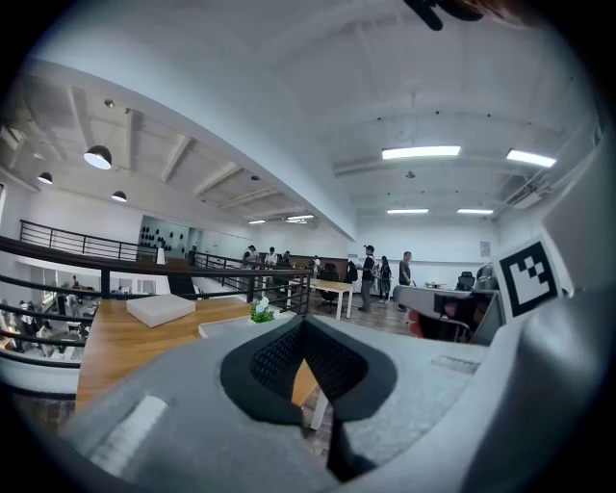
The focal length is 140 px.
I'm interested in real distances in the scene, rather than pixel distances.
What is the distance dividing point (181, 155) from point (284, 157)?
13.451 ft

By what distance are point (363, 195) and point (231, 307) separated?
5100mm

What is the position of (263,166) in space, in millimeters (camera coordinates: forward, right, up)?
(1578, -509, 952)

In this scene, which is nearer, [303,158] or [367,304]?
[303,158]

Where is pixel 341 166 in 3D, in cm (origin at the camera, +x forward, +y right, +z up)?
(351.3, 92.1, 210.3)

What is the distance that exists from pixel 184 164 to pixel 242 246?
4.86 meters

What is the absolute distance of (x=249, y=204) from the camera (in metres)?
6.63

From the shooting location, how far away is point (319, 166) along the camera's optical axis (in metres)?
2.87

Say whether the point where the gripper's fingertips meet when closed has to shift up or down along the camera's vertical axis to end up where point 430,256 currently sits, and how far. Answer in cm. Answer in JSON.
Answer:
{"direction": "down", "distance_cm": 38.0}

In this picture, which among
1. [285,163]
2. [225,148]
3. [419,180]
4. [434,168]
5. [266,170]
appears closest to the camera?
[225,148]

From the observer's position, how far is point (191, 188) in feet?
17.58

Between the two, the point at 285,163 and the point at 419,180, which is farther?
the point at 419,180

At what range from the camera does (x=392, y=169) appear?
327.9 centimetres

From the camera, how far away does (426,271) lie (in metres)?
4.90

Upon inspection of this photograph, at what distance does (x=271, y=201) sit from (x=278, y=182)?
4566 mm

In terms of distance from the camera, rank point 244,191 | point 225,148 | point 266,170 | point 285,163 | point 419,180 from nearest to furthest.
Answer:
point 225,148 → point 266,170 → point 285,163 → point 419,180 → point 244,191

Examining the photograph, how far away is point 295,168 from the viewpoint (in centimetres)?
215.5

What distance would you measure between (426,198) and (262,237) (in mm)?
7770

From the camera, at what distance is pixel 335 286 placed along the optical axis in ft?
9.39

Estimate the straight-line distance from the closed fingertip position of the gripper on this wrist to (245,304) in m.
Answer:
1.25

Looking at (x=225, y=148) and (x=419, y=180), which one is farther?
(x=419, y=180)

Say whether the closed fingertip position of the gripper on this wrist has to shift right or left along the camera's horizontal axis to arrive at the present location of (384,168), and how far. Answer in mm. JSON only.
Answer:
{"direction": "right", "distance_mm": 1979}

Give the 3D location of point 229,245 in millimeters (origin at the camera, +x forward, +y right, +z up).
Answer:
(7074, -3961, 48)

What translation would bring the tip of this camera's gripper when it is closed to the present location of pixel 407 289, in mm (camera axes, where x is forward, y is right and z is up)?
(49, 120, -1)

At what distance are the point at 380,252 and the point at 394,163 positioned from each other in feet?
12.25

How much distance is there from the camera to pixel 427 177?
125.41 inches

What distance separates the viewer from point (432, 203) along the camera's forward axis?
4.37 meters
